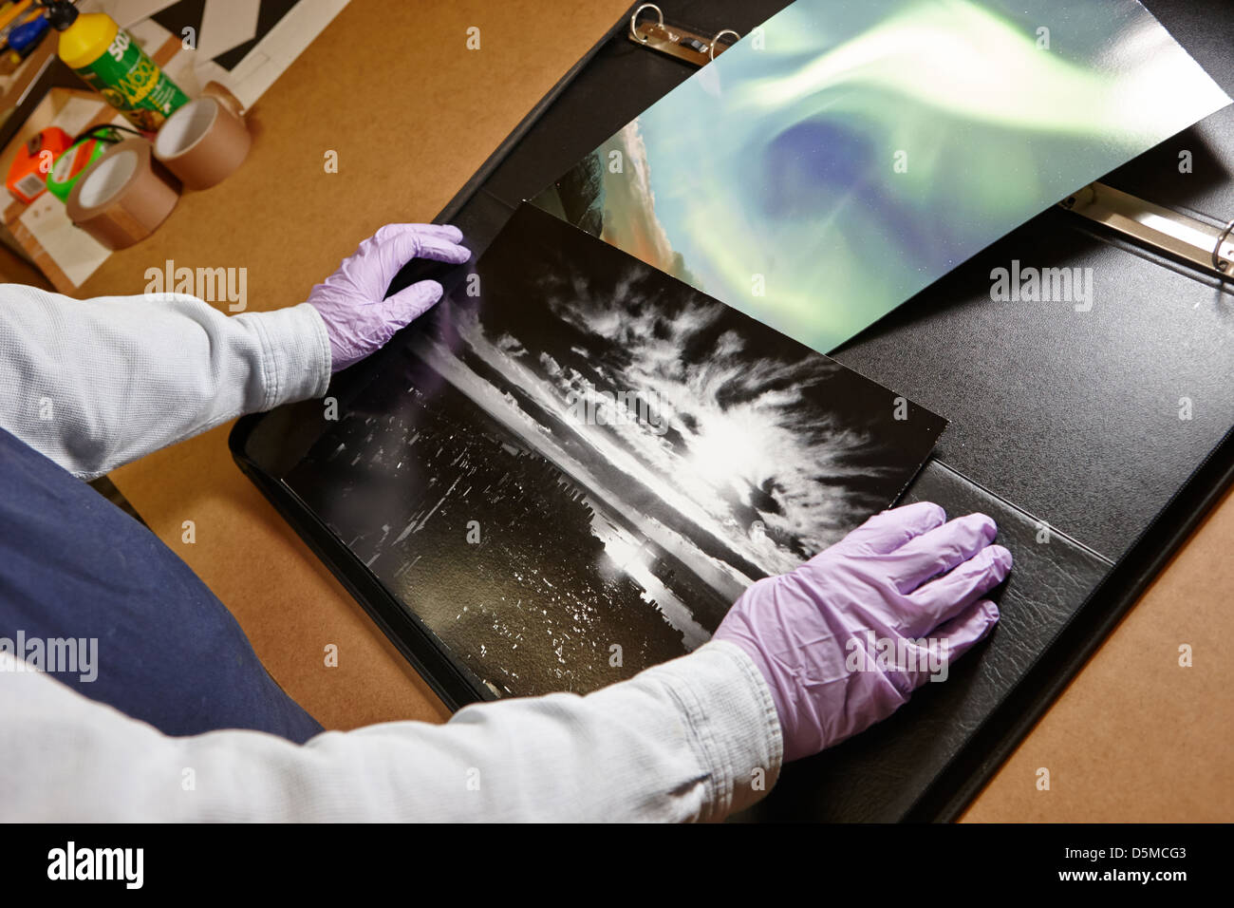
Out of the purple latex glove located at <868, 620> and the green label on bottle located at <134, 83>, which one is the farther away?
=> The green label on bottle
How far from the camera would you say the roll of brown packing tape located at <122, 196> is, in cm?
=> Approximately 101.2 centimetres
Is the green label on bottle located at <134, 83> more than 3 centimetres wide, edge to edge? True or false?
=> True
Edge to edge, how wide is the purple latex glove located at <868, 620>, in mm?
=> Approximately 92 millimetres
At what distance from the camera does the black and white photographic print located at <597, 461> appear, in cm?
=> Approximately 68.4 centimetres
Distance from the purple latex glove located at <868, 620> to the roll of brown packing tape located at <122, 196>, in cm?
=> Approximately 85.7 centimetres
